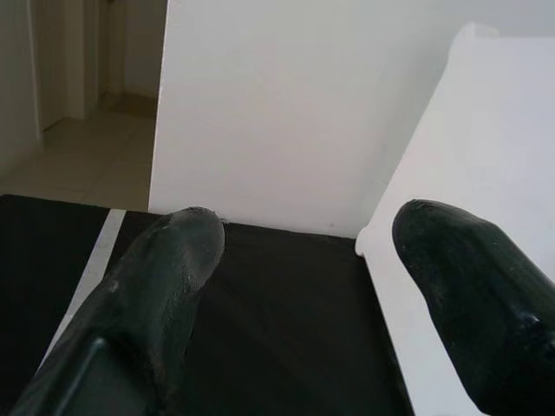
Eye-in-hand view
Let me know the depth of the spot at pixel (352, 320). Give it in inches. 19in
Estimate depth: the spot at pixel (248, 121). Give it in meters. 0.53m
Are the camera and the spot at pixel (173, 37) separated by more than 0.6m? no
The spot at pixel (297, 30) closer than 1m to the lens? yes
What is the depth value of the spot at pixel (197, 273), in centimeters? 8cm
